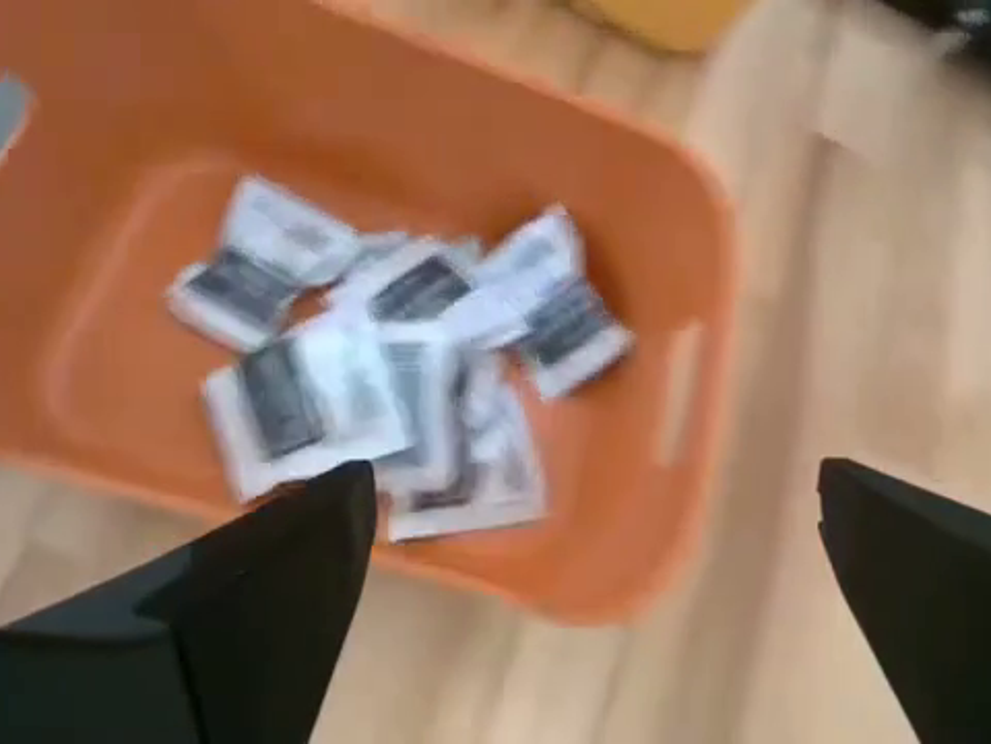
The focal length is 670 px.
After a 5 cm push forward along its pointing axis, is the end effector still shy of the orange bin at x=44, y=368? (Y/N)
Y
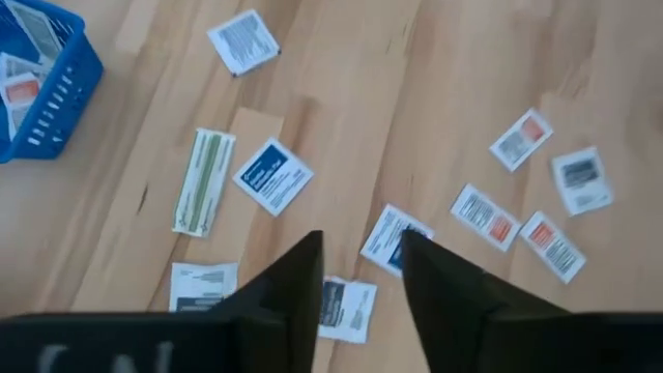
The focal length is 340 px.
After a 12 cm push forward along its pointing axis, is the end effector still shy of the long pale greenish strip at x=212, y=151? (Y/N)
Y
